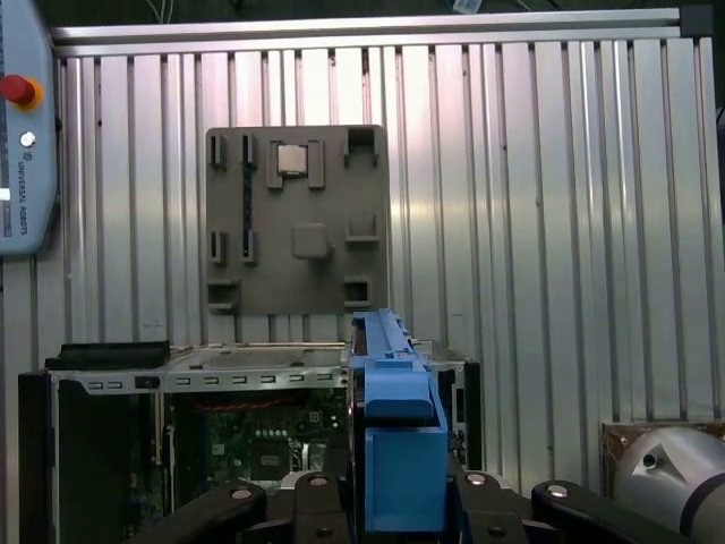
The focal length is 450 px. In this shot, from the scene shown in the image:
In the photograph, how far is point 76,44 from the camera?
1.753ft

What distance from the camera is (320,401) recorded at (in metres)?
0.500

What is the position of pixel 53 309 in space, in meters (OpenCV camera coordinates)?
(-0.359, 0.039, 0.522)

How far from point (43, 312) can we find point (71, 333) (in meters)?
0.042

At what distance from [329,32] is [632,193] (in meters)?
0.411

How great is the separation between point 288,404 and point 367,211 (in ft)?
0.769

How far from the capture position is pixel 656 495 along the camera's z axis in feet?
1.503

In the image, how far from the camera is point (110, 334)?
1.713ft

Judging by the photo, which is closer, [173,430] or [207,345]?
[173,430]

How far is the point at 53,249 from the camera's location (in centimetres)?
52.4

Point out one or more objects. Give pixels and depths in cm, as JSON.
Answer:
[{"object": "pendant", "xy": [23, 136], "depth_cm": 48.9}, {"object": "disk", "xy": [397, 443], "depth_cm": 11.3}]

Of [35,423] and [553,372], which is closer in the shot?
[35,423]

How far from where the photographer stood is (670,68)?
1.757 ft

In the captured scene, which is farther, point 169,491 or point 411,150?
point 411,150

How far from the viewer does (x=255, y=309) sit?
20.25 inches

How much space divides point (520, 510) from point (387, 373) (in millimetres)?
46

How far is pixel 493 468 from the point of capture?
20.53 inches

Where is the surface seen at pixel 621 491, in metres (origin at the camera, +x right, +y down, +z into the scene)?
(0.293, 0.240, 0.498)
